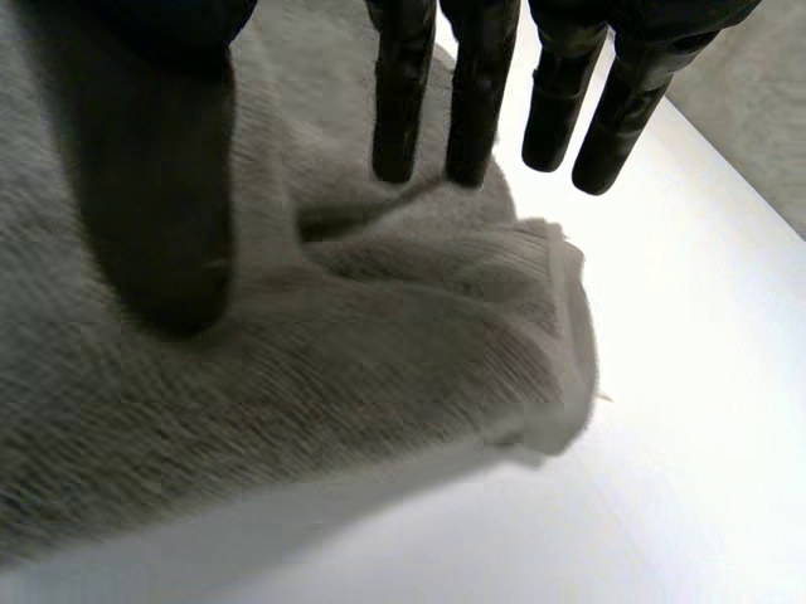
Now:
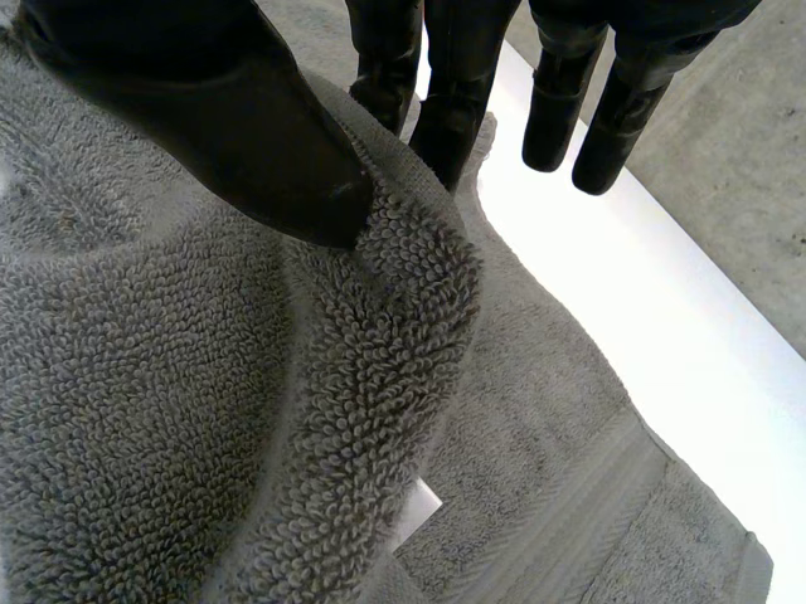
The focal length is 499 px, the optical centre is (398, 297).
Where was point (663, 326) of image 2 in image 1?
[688, 228]
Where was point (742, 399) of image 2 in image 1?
[761, 292]
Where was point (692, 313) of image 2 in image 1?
[718, 220]
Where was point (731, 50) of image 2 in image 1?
out of view
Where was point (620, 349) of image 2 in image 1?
[647, 241]
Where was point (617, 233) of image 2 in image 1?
[649, 149]
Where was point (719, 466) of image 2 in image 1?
[733, 338]
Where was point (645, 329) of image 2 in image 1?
[671, 228]
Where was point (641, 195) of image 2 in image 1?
[675, 118]
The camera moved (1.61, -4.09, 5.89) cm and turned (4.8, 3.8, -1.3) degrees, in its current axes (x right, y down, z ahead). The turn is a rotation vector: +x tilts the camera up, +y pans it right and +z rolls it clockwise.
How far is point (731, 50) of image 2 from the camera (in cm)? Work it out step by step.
Match in image 1: out of view, so can't triangulate
Depth by eye ≈ 54.7 cm
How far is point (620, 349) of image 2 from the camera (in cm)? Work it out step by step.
Match in image 1: (647, 241)
Lens distortion: small
Without the rotation = (647, 241) rotated by (-4.8, -3.8, 1.3) degrees = (606, 289)
Disparity in y = 289 - 349 = -60 px
Pixels from centre = 289 - 297 = -8 px
Depth = (focal length · move down - pixels from centre · move ahead) / disparity = (499 · (-4.09) - (-8) · 5.89) / (-60) = (-2040.91 - (-47.12)) / (-60) = -1993.79 / (-60) = 33.2 cm
